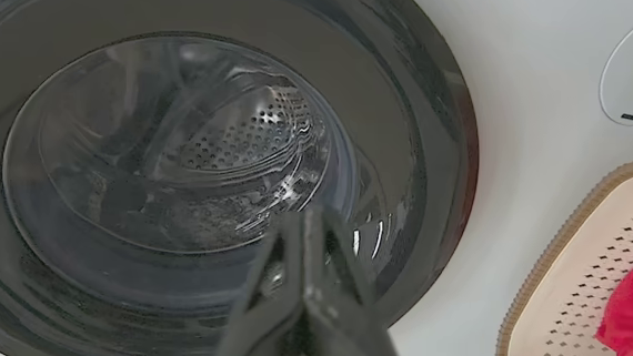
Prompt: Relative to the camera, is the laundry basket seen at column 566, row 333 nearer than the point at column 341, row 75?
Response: no

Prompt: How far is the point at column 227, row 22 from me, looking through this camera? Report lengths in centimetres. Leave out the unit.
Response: 40.9

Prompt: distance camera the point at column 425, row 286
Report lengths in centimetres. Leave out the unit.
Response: 59.5

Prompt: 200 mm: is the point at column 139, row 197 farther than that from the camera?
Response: yes

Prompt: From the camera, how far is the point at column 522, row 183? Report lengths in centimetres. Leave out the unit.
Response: 59.1

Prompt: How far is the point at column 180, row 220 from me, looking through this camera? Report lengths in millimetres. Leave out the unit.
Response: 592

